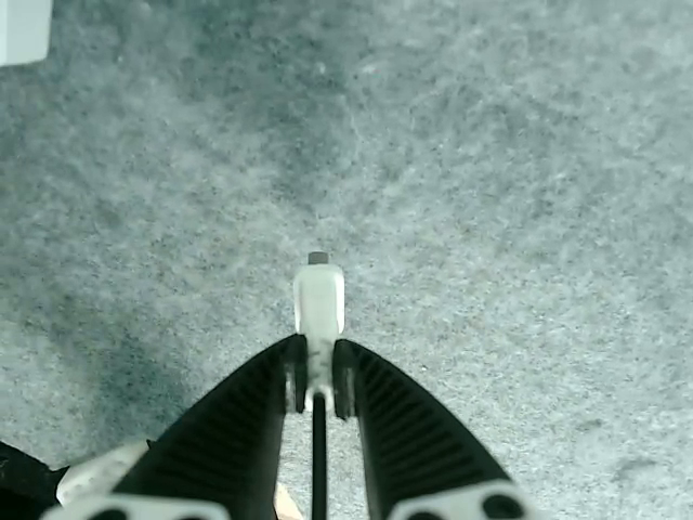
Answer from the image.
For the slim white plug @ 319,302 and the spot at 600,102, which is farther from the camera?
the spot at 600,102
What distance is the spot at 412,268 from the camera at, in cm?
18.9 centimetres
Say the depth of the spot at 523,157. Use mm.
166 millimetres
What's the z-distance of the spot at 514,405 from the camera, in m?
0.222 metres
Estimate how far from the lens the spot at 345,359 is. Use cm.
12.1 centimetres
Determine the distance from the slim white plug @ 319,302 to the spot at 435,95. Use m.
0.077 metres
